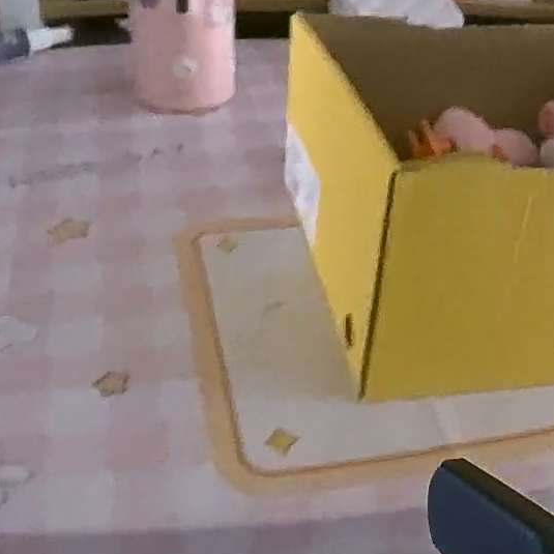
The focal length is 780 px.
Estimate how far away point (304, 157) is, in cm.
45.8
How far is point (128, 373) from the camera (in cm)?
37.4
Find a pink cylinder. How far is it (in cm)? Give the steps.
Location: (182, 13)
Opposite edges: (130, 9), (234, 7)
Size in the image = sqrt((234 - 130)^2 + (9 - 7)^2) = 104 px
Physical size ≈ 8.4 cm
Depth = focal length * physical size / size in the image = 780 * 8.4 / 104 = 63.0 cm
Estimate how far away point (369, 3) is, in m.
0.727
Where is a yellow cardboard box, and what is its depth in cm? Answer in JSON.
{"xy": [465, 274], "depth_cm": 31.0}
